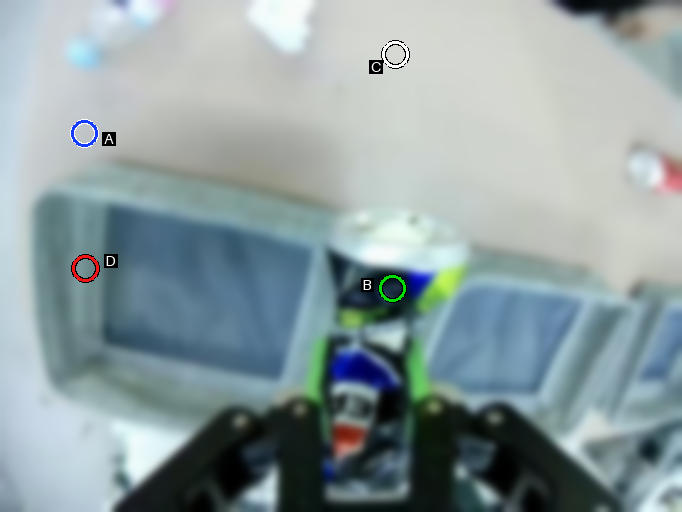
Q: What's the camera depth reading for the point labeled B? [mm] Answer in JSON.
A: {"value_mm": 118}
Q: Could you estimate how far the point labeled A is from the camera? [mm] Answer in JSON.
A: {"value_mm": 289}
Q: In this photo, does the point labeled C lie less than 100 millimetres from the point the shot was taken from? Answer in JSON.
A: {"value": false}
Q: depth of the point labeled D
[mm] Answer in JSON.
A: {"value_mm": 323}
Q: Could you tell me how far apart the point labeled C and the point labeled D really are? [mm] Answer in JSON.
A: {"value_mm": 358}
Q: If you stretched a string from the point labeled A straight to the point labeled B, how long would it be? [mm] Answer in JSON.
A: {"value_mm": 334}
